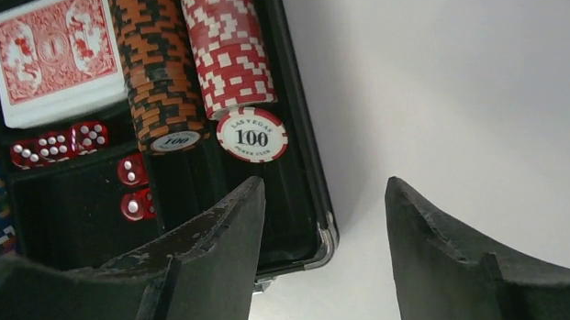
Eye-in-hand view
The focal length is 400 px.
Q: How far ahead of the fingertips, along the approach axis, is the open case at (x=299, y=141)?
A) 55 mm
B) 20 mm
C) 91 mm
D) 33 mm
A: A)
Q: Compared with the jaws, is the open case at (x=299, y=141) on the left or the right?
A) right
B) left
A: B)
